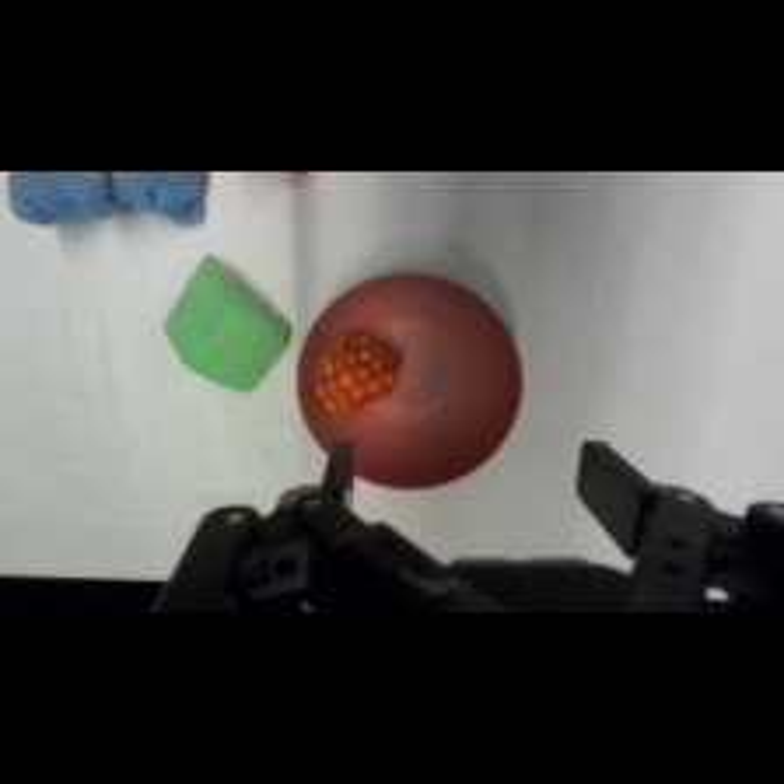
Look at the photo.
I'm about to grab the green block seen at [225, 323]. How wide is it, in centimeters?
roughly 9.4 centimeters
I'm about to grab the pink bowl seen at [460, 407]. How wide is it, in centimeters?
roughly 17.2 centimeters
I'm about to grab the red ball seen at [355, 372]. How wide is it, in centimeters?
roughly 6.7 centimeters
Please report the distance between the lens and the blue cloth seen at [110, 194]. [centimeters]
roughly 31.7 centimeters
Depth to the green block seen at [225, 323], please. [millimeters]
roughly 339 millimeters
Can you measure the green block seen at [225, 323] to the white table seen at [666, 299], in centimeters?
roughly 36.0 centimeters
